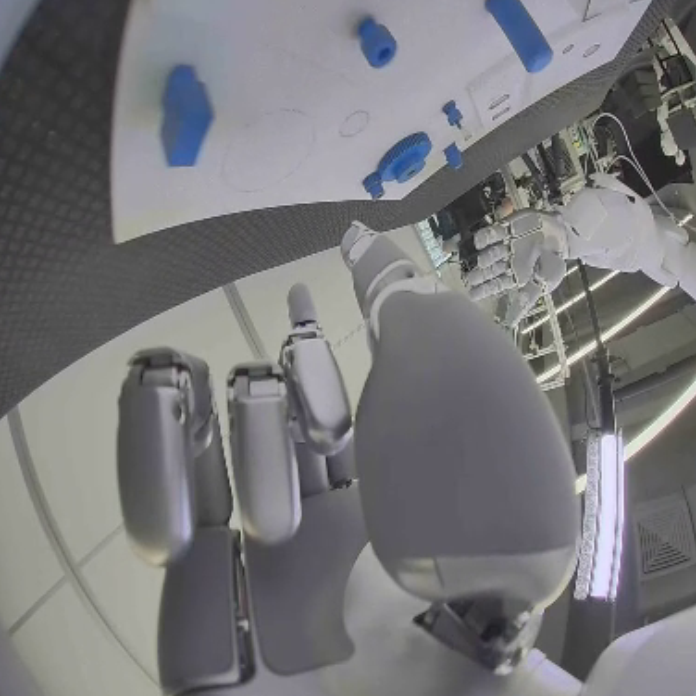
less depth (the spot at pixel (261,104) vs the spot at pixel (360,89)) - the spot at pixel (261,104)
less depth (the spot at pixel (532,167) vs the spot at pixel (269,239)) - the spot at pixel (269,239)
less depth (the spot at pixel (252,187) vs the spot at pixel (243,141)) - the spot at pixel (243,141)
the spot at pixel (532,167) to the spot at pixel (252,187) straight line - 895 millimeters
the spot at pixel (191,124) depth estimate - 62 millimeters
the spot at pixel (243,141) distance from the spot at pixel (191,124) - 60 millimeters
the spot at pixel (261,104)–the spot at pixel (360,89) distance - 60 millimeters
